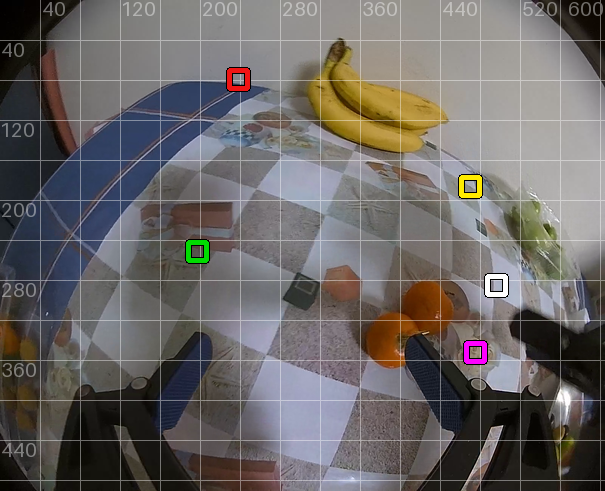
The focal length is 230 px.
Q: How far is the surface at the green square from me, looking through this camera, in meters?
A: 0.166 metres
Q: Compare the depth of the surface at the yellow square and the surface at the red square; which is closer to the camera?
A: The surface at the yellow square
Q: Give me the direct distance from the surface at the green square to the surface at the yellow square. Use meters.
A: 0.371 metres
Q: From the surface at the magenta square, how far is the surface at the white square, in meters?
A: 0.090 metres
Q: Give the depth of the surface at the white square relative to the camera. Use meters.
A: 0.198 metres
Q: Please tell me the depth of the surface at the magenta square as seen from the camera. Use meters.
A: 0.162 metres
